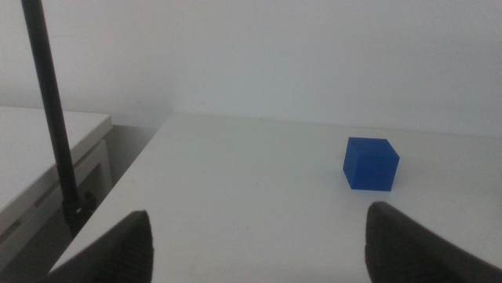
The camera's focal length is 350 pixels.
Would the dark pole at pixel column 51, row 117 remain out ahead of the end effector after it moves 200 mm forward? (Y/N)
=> Y.
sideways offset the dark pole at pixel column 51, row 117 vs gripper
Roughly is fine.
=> 248 mm to the left.
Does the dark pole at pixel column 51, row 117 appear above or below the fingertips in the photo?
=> Above.
